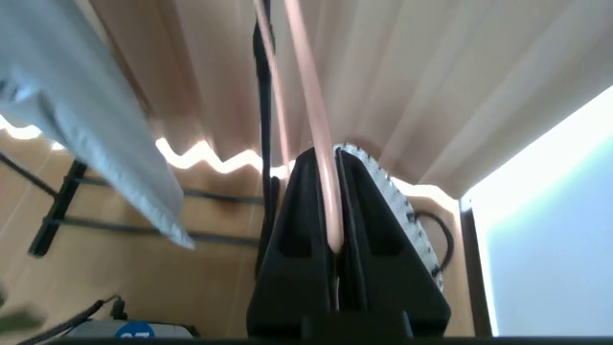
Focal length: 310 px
**please estimate depth for the point at [156, 233]
Answer in a sentence.**
From the viewpoint of this photo, the point at [156, 233] is 113.9 centimetres away.

**Range to the point at [337, 131]? Answer in a sentence.**
The point at [337, 131] appears at a camera distance of 107.4 centimetres.

**Is the point at [479, 323] at a shallower depth than the point at [568, 282]?**
No

**Tell me the distance from the camera to the point at [534, 245]. Answer in a sentence.**
The distance from the camera to the point at [534, 245] is 91.8 centimetres.

**Camera distance of the point at [46, 193]? Answer in a sentence.**
The camera's distance to the point at [46, 193] comes out to 115.9 centimetres.

**For this image, determine the depth of the point at [402, 131]. Answer in a sentence.**
The point at [402, 131] is at a depth of 102.8 centimetres.

